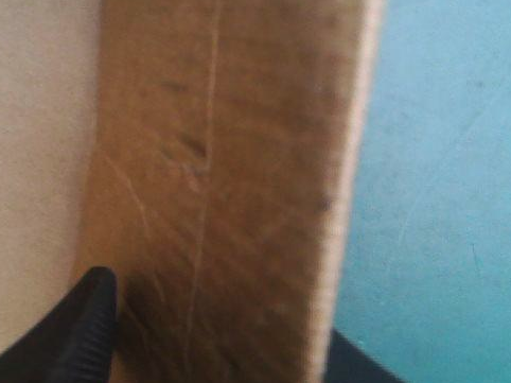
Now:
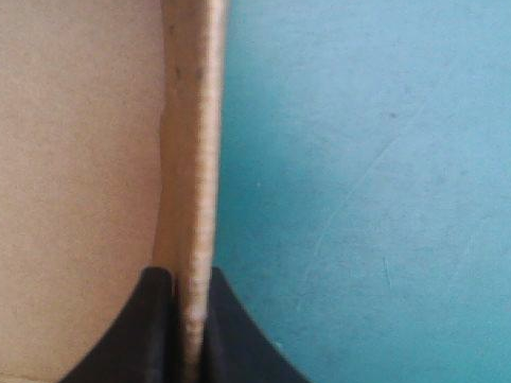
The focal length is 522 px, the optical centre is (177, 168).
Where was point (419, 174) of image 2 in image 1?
[510, 149]
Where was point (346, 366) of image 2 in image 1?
[435, 362]
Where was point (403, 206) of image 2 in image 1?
[493, 185]
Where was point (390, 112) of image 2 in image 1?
[477, 83]
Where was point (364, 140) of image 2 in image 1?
[449, 115]
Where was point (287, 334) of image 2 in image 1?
[370, 332]
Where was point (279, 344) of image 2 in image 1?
[361, 343]
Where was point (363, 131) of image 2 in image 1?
[448, 105]
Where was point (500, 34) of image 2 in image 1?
out of view
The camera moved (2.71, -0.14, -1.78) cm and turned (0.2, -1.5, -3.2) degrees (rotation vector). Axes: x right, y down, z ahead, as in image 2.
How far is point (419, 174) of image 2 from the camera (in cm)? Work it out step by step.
Same point in image 1: (510, 149)
Lens distortion: small
With the camera's turn undone = (510, 149) rotated by (-0.2, 1.5, 3.2) degrees = (530, 170)
Shift in x = 530 - 419 = 111 px
Pixels from centre = 530 - 177 = 353 px
Depth = (focal length · move right - pixels from centre · move ahead) / shift = (522 · 2.71 - 353 · (-1.78)) / 111 = (1414.62 - (-628.34)) / 111 = 2042.96 / 111 = 18.4 cm
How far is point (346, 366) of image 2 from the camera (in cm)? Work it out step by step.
Same point in image 1: (435, 362)
Lens distortion: small
With the camera's turn undone = (435, 362) rotated by (-0.2, 1.5, 3.2) degrees = (441, 381)
Shift in x = 441 - 346 = 95 px
Pixels from centre = 441 - 177 = 264 px
Depth = (focal length · move right - pixels from centre · move ahead) / shift = (522 · 2.71 - 264 · (-1.78)) / 95 = (1414.62 - (-469.92)) / 95 = 1884.54 / 95 = 19.8 cm
